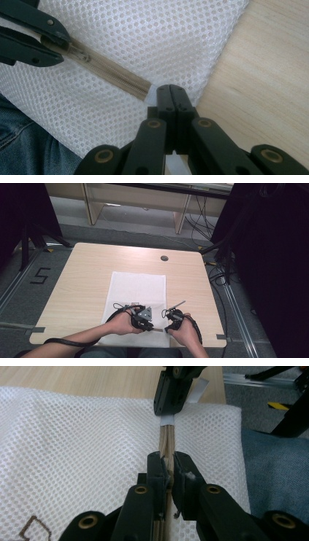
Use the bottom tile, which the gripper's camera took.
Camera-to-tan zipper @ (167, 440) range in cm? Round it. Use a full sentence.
The z-distance from the camera to the tan zipper @ (167, 440) is 15 cm.
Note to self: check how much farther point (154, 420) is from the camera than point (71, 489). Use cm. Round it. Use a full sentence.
The depth gap between point (71, 489) and the farther point (154, 420) is 3 cm.
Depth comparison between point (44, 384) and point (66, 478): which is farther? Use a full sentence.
In terms of distance to the camera, between point (44, 384) and point (66, 478) the larger belongs to point (44, 384).
